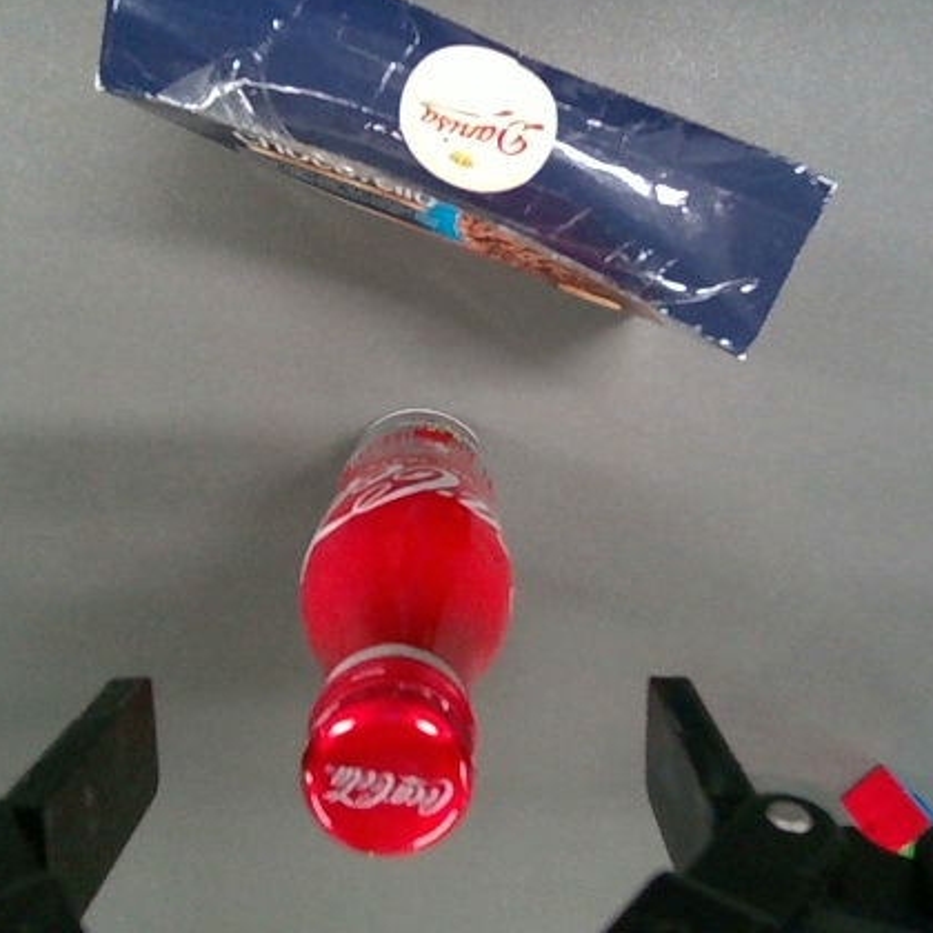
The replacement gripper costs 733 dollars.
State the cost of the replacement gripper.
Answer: The replacement gripper costs 733 dollars.
Please state the horizontal and vertical adjustment that aligns the gripper's axis with the coke bottle at x=398, y=634. Answer in a sentence.
Answer: In the wrist camera view, aligning the jaws with the coke bottle at x=398, y=634 takes a move of 0.1 cm right and 0.7 cm up.
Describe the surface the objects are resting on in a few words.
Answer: A plain grey surface
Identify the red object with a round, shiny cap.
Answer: It is a Coca-Cola bottle.
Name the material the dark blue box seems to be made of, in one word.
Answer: Cardboard
